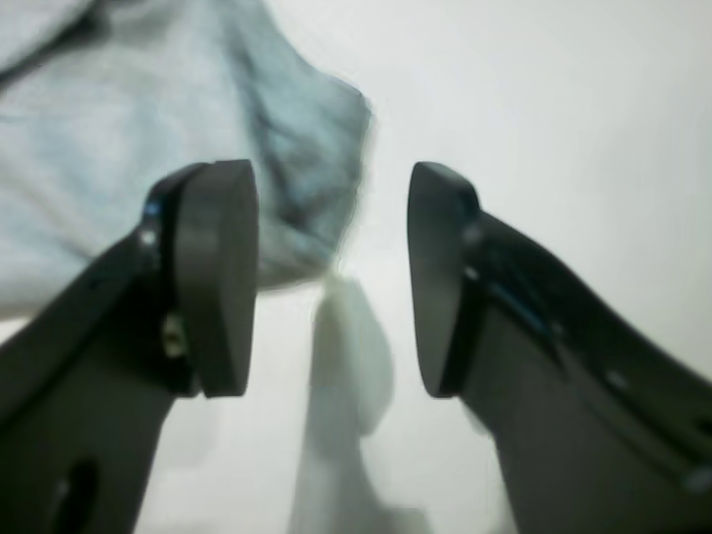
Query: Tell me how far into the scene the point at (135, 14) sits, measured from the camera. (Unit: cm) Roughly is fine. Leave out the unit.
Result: 20
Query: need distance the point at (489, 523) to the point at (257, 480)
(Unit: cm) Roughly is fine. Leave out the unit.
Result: 7
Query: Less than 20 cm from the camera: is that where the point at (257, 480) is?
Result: Yes
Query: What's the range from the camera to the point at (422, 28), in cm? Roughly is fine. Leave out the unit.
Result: 18
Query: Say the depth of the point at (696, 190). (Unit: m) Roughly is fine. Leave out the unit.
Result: 0.16
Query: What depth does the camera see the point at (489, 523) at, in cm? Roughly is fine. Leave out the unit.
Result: 16
